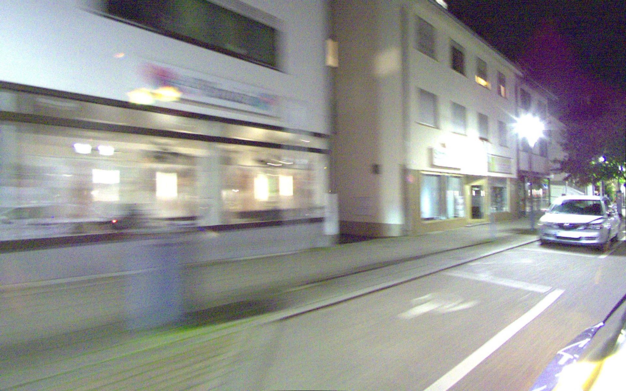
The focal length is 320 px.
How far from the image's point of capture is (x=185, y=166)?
271 inches

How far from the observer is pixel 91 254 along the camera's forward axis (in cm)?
554

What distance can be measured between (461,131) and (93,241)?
14992mm

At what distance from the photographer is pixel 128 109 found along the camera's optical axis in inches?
244

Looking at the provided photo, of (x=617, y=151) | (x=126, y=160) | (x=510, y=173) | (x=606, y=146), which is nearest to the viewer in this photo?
(x=126, y=160)

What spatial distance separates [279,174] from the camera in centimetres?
850

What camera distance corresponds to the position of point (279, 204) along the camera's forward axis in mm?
8475

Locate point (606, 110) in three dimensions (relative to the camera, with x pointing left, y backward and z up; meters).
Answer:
(-21.35, -23.22, 5.61)

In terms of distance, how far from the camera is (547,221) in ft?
33.1

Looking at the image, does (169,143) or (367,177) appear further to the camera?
(367,177)

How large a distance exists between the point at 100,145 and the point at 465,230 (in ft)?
43.7

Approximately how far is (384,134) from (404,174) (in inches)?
65.7

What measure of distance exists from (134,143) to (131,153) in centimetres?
179

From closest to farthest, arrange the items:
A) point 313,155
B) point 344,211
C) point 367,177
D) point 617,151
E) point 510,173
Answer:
point 313,155
point 367,177
point 344,211
point 510,173
point 617,151

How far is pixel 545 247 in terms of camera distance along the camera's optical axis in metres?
9.17

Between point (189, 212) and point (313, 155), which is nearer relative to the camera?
point (189, 212)

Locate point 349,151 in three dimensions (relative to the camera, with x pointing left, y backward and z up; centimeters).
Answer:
(-173, -1368, 166)

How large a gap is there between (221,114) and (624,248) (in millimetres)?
11293

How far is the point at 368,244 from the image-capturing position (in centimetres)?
948

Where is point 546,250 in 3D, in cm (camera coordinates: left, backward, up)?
(-638, -868, -151)

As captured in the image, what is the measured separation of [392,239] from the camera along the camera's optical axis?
10.5 m

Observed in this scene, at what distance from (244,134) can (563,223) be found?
951 cm

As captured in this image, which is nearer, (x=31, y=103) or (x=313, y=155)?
(x=31, y=103)
